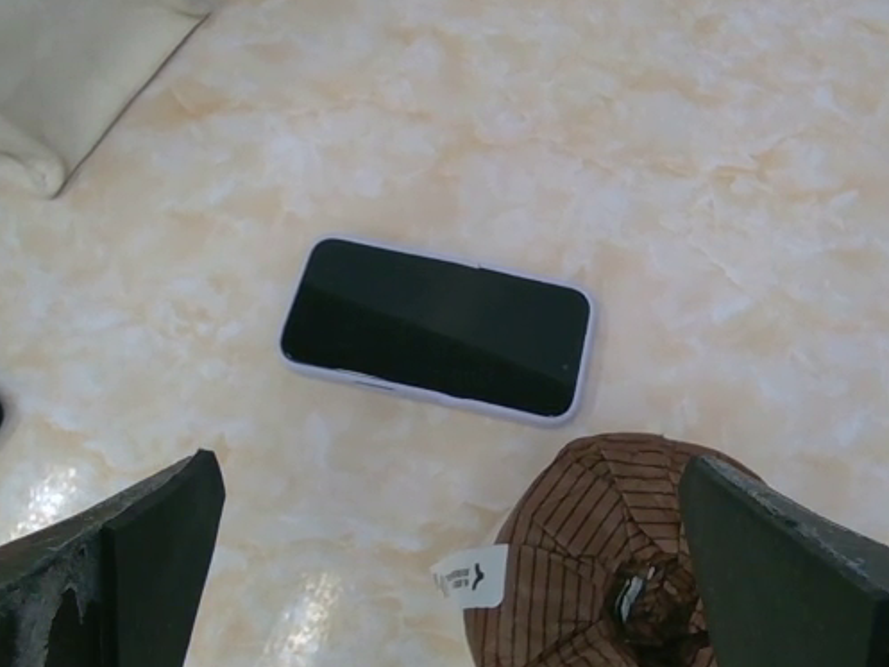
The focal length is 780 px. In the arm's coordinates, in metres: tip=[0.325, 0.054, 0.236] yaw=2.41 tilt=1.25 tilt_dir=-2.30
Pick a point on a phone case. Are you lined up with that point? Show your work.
Phone case: pixel (335, 376)
Spot straight below the gripper: (453, 565)
Error right in the image ≈ -0.060 m
Error up in the image ≈ 0.101 m
Image right, in the arm's axes = (cos(yaw), sin(yaw)) = (cos(2.41), sin(2.41)) = (-0.744, 0.668)
Image up, in the arm's axes = (-sin(yaw), cos(yaw)) = (-0.668, -0.744)
Move = error right × image right + error up × image up = -0.060 × (-0.744, 0.668) + 0.101 × (-0.668, -0.744) = (-0.023, -0.115) m
Goal = tip + move = (0.325, 0.054) + (-0.023, -0.115) = (0.302, -0.061) m
Length of the move = √((-0.023)² + (-0.115)²) = 0.117 m
Lined up (within 0.02 m)? 0.117 ≥ 0.02, so no
